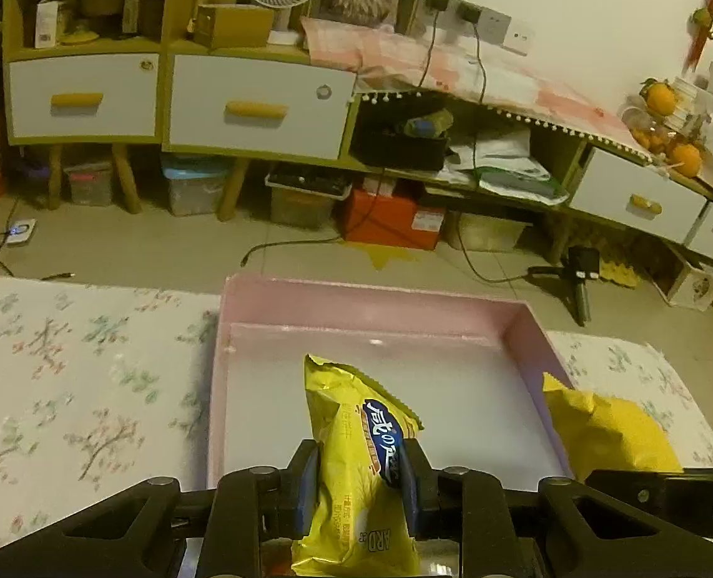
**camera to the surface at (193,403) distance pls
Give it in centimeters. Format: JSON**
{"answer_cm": 29.4}

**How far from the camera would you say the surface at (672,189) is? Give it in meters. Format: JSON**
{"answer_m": 1.029}

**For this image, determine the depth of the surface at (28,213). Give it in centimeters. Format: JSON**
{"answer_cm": 93.6}

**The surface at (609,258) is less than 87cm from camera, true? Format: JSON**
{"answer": false}

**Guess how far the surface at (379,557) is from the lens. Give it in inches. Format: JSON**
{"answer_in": 4.5}

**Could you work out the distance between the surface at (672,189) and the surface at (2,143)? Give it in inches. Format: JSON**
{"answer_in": 69.2}

